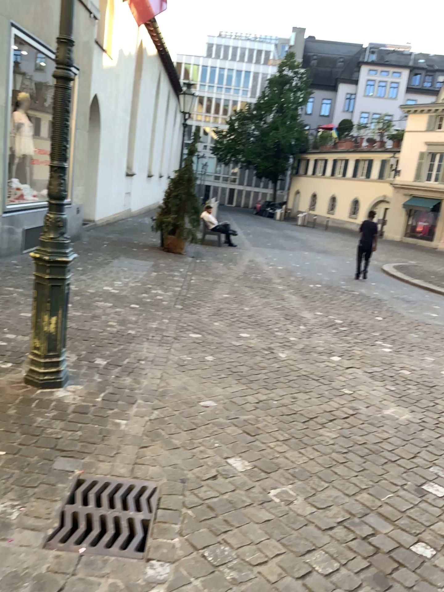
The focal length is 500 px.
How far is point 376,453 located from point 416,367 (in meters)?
2.11

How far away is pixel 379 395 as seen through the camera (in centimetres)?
384

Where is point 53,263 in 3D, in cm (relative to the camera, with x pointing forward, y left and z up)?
(297, 101, 15)

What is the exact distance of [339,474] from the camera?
8.41 feet

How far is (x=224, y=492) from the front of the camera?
7.35 ft

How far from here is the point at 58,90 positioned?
2.86 metres

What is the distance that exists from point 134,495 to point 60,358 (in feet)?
5.04

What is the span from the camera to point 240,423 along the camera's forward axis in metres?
3.01

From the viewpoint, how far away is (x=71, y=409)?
9.27ft

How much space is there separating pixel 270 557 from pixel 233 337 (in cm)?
310

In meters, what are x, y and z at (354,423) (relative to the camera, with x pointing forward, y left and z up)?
(3.24, -0.87, -0.87)

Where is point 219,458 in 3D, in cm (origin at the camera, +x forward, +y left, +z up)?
(255, 1, -87)

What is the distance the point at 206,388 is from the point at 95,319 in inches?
69.9

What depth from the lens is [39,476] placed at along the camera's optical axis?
2148mm

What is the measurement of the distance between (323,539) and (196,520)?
20.6 inches

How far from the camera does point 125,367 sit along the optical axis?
3650 millimetres

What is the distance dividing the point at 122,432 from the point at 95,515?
691 millimetres

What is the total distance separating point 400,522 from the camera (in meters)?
2.22
